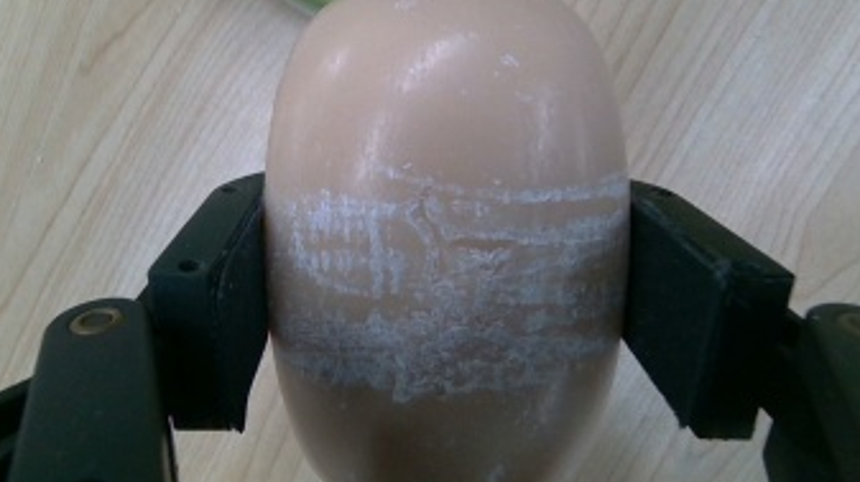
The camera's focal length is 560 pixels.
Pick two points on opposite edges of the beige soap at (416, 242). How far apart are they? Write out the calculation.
Real span ≈ 4.9 cm
Edges: (266, 242), (626, 242)
Span in pixels = 626 - 266 = 360 px
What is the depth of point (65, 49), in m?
0.168
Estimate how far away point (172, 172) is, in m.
0.171
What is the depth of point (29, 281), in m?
0.179
